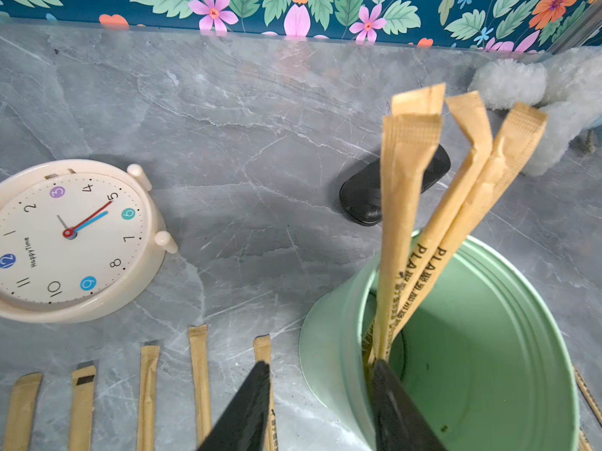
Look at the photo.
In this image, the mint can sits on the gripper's right.
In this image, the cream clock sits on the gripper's left.
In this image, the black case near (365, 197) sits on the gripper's right.
